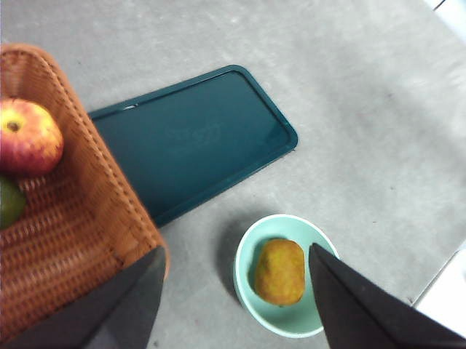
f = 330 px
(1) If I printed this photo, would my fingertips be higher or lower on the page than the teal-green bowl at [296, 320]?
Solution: Higher
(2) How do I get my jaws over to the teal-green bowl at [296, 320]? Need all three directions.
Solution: Right 0.060 metres / down 0.192 metres / forward 0.166 metres
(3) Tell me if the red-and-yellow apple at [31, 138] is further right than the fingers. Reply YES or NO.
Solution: NO
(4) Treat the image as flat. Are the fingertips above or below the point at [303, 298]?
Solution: Above
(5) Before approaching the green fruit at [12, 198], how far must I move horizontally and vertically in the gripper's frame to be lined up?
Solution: Left 0.196 metres / down 0.048 metres
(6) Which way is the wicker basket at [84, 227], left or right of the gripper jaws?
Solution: Left
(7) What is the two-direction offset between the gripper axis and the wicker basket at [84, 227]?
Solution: Left 0.156 metres / down 0.095 metres
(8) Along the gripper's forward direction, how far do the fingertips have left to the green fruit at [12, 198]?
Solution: 0.155 metres
